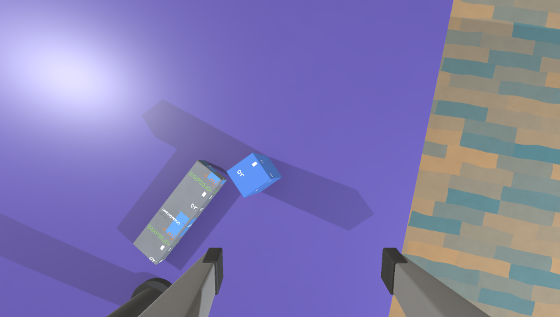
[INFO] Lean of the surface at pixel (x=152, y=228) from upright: 90 deg
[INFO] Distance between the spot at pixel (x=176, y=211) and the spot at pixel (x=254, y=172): 20 cm
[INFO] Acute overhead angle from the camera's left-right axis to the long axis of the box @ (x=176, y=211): 51 deg
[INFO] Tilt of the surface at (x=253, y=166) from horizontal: 0 deg
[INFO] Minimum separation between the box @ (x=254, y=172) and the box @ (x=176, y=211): 4 cm
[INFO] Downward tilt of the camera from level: 82 deg
